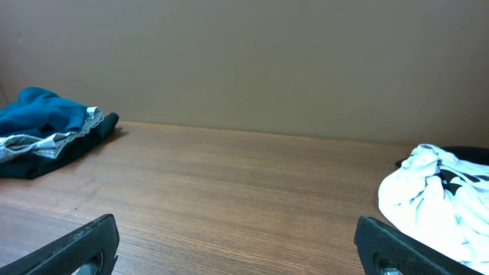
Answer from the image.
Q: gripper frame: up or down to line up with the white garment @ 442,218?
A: down
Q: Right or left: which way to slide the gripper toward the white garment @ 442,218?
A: right
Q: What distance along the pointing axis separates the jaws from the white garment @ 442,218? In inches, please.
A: about 7.6 inches
